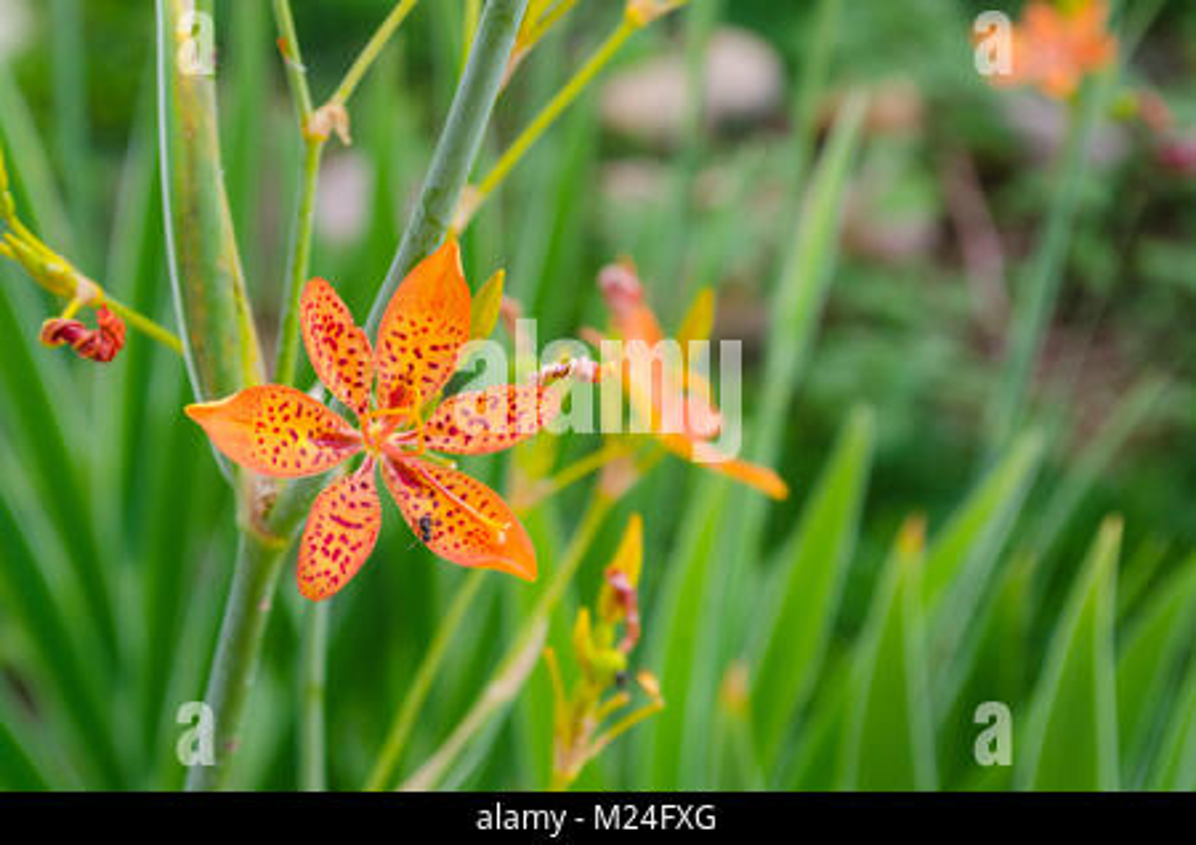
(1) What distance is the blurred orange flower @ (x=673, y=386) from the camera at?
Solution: I'd estimate 0.311 metres.
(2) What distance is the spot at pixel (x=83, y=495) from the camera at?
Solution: I'd estimate 0.515 metres.
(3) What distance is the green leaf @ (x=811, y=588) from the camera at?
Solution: I'd estimate 0.504 metres.
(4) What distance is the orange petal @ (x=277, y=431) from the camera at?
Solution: I'd estimate 0.240 metres.
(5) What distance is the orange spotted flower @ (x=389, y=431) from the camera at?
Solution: I'd estimate 0.254 metres.
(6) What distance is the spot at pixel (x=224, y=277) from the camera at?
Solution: I'd estimate 0.255 metres.
